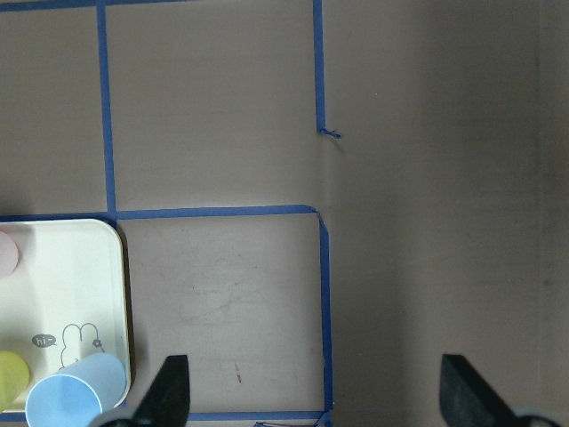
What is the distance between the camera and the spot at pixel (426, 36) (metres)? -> 0.444 m
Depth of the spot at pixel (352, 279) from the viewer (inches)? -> 18.1 in
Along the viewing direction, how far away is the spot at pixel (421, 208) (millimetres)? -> 454 mm
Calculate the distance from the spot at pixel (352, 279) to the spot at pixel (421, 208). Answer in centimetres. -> 11.0 cm
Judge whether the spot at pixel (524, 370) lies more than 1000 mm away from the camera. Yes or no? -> no
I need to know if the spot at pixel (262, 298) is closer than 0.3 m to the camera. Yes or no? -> no
